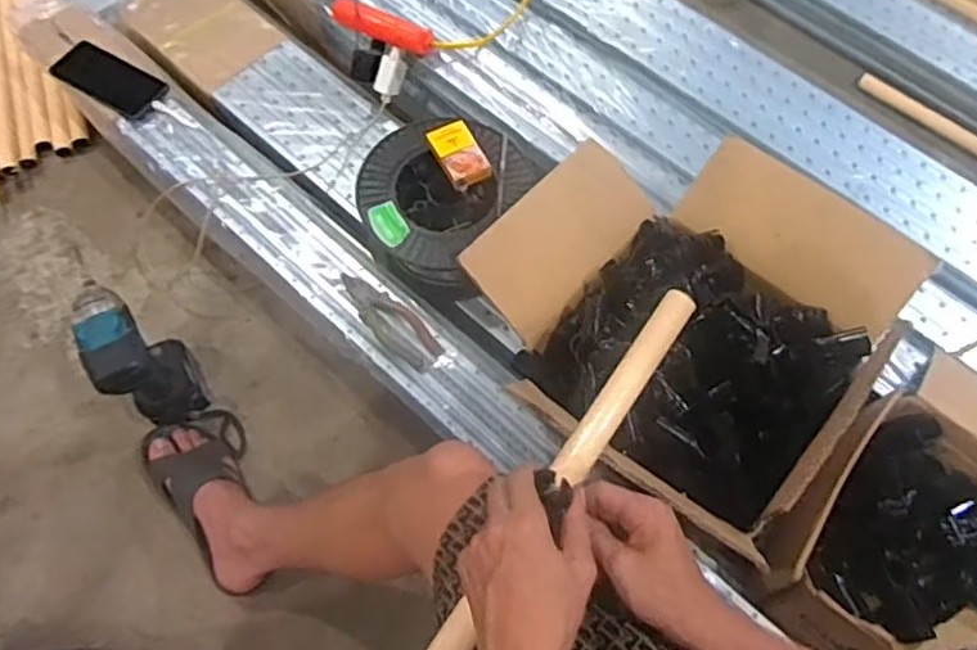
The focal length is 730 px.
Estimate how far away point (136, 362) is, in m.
0.90
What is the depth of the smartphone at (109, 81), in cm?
107.9
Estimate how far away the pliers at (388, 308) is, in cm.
95.2
